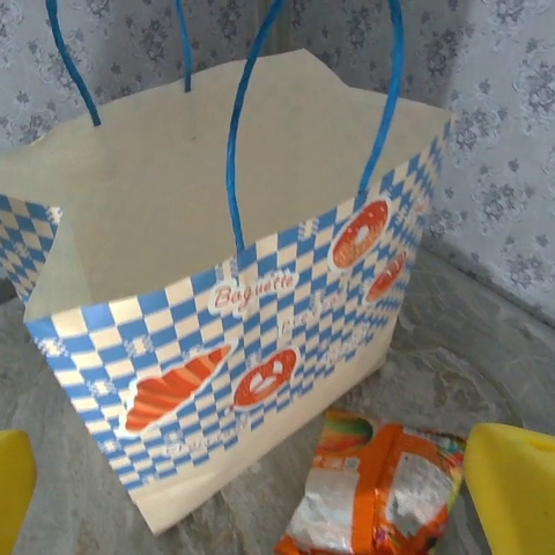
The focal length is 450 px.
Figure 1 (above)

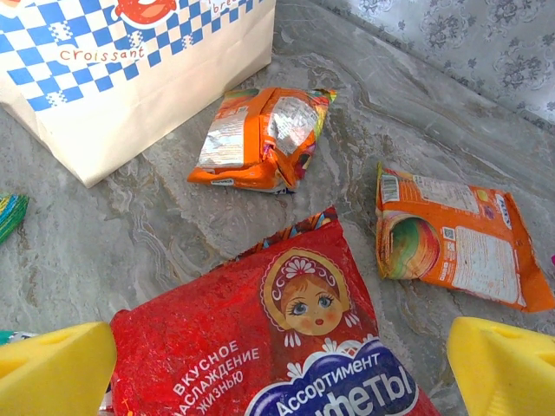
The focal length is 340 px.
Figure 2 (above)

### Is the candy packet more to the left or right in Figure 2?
right

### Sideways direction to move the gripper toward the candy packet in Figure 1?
right

